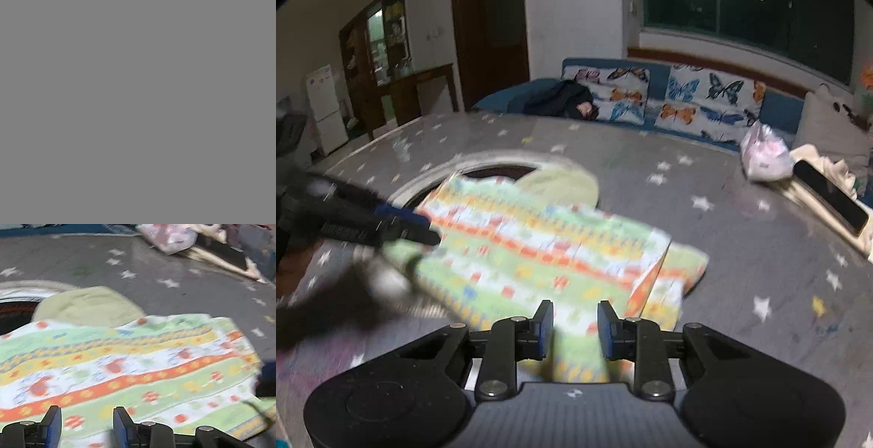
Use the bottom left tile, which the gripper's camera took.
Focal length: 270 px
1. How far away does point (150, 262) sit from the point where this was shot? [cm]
That's 47.5 cm.
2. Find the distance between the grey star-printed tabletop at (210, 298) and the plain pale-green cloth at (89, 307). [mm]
It's about 214 mm.
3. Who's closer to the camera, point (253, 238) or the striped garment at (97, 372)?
The striped garment at (97, 372) is nearer the lens.
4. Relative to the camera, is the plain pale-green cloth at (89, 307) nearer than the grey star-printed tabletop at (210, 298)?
Yes
